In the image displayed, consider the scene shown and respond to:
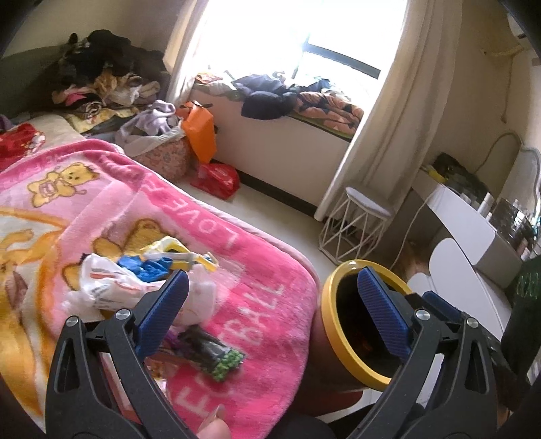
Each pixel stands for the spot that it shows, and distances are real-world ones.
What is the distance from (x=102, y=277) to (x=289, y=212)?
1.449 meters

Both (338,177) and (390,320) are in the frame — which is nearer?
(390,320)

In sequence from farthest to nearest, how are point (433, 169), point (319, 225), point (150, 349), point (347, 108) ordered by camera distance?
point (319, 225)
point (347, 108)
point (433, 169)
point (150, 349)

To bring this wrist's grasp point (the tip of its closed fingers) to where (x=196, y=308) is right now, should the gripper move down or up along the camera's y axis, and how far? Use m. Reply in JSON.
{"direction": "down", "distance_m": 0.060}

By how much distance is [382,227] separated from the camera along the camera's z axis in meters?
1.059

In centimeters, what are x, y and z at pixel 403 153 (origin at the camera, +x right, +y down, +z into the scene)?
(85.2, -39.3, 109.7)

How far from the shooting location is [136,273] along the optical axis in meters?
0.206

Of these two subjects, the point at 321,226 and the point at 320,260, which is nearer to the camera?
the point at 320,260

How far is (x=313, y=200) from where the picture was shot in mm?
1565

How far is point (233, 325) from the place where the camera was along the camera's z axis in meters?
0.236

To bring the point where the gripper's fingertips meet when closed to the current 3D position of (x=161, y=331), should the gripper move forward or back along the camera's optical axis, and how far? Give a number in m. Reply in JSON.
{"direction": "back", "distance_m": 0.058}

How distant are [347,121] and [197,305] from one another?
4.577 ft

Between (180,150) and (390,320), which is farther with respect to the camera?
(180,150)

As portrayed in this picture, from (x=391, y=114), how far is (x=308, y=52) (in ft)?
4.187

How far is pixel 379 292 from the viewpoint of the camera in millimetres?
83

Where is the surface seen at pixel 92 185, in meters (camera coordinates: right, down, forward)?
(-0.400, -0.066, 0.339)

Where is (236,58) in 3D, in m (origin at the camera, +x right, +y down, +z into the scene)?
(-0.373, -1.731, 1.803)

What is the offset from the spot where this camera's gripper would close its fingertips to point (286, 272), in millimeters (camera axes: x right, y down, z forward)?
(27, 64, 216)

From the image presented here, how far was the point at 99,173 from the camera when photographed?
0.382 meters

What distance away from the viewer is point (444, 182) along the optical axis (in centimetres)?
89.7

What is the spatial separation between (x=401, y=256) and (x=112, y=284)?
141.7cm

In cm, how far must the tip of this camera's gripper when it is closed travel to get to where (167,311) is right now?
6.9

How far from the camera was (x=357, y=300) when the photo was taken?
1.319 feet

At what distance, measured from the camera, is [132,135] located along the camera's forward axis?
108.3cm

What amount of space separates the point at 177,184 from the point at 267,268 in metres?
1.283

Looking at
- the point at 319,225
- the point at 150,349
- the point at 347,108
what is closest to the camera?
the point at 150,349

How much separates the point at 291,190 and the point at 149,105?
1303 millimetres
